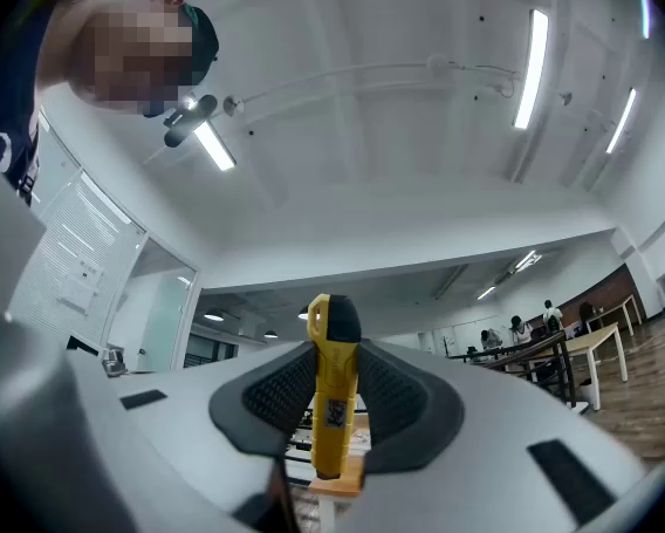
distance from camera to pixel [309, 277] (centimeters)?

approximately 205.8 cm

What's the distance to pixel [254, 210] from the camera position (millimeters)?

approximately 3058 mm

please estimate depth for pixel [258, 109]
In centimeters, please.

approximately 167.8 cm

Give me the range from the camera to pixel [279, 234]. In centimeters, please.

approximately 255.6 cm

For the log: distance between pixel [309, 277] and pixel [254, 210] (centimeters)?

approximately 193.9 cm

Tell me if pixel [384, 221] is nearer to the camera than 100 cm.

no

